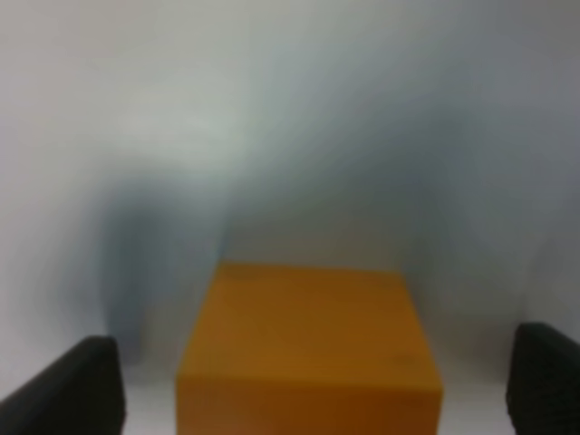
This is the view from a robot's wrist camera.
What is the distance between the camera and the cube @ (308, 348)? Report lengths in centimetres. A rough figure will do.
About 10cm
Give me the depth of point (509, 141). Report lengths in centimetres. A rough figure will do.
About 12cm
Along the viewing direction, how far away is point (294, 275)? Report lengths in centimetres. A rough figure will do.
About 13cm
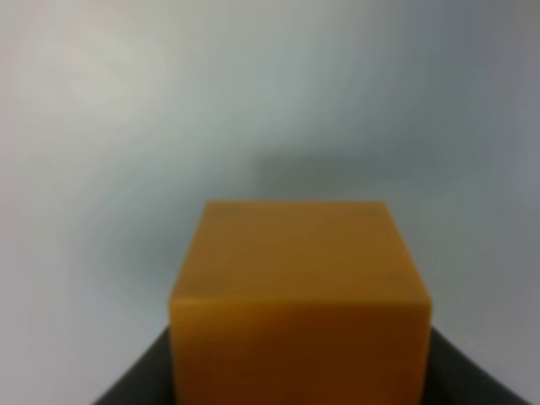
What is the distance between the camera and the orange block @ (299, 288)? Report lengths in centimetres. A rough figure will do.
About 10cm
Give me the depth of point (482, 296). Report lengths in centimetres. A rough figure will do.
About 20cm
Along the viewing direction, how far away is point (477, 25)? Report lengths in centimetres. A rough figure will do.
About 16cm
